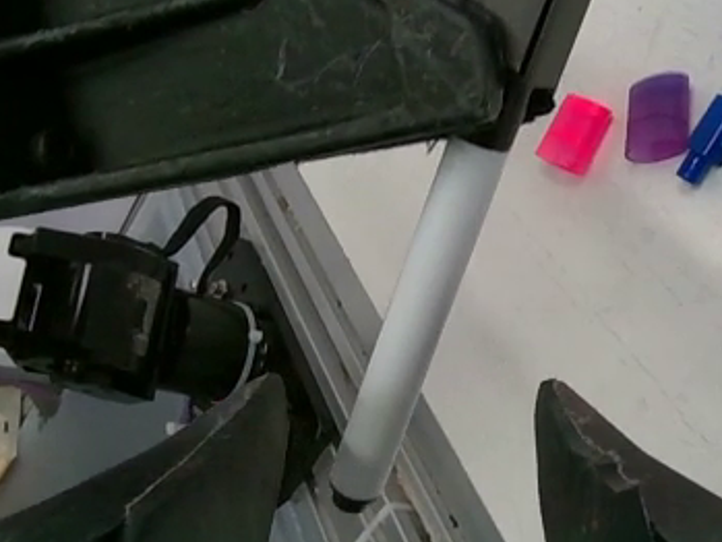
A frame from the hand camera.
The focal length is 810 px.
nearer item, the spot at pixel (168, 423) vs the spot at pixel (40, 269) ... spot at pixel (40, 269)
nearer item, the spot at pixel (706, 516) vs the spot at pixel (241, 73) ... spot at pixel (706, 516)
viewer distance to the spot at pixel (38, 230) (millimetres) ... 433
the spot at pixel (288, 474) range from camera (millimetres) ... 455
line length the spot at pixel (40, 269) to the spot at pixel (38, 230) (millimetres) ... 23
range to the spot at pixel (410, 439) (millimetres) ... 401
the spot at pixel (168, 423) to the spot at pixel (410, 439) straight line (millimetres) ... 259
